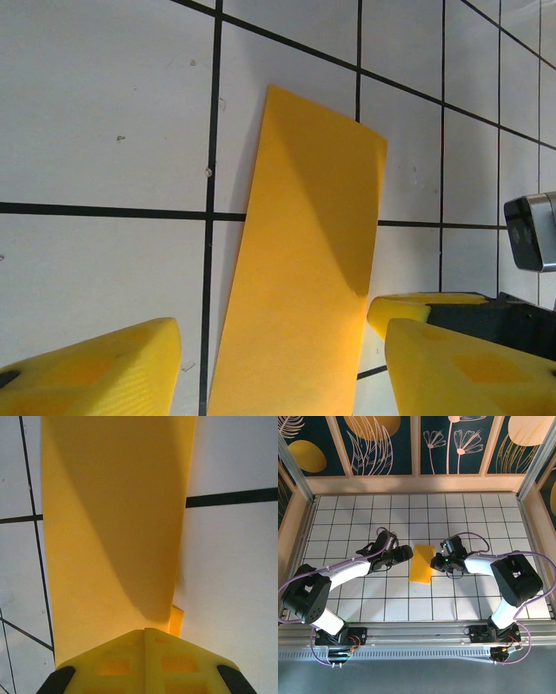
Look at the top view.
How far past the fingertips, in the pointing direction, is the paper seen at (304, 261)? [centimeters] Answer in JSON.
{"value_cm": 9.5}
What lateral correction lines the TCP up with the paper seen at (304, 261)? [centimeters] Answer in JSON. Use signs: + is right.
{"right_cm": 1.4}
